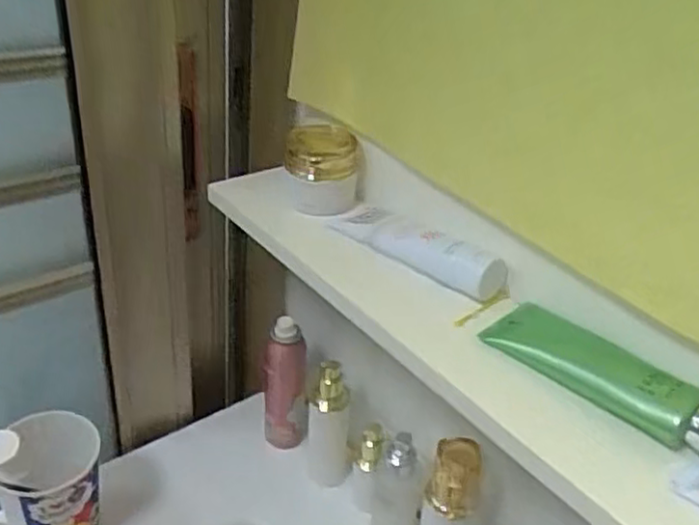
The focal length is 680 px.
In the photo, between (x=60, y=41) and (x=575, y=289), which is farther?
(x=60, y=41)

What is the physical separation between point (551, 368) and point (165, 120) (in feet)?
1.265

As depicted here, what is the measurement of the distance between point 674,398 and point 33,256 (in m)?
0.515

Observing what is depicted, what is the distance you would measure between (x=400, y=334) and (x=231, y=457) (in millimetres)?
387

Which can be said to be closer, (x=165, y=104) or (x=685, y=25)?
(x=685, y=25)

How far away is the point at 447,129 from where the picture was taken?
0.559 metres

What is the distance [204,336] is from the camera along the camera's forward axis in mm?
774

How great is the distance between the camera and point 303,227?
0.563 meters

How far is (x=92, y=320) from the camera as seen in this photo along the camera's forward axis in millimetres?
662

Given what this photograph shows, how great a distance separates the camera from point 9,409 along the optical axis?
64.0 cm

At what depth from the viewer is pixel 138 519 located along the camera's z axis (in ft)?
2.283

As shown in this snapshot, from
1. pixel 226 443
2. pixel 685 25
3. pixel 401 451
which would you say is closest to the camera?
pixel 685 25

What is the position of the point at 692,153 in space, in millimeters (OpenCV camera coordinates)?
(289, -91, 573)

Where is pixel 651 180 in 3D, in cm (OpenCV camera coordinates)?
(27.0, -7.3, 61.1)

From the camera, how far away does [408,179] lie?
54.8 centimetres

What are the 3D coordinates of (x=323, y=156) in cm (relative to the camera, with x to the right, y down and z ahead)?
(-2.2, -8.8, 56.6)

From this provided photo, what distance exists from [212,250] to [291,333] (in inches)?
4.66

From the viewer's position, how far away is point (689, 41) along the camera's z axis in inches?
17.85

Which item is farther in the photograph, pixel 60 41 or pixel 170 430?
pixel 170 430

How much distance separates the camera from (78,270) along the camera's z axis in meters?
0.633

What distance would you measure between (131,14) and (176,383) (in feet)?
1.365

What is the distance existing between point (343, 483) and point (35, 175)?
0.433m

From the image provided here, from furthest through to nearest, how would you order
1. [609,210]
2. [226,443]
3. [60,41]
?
[226,443] → [609,210] → [60,41]
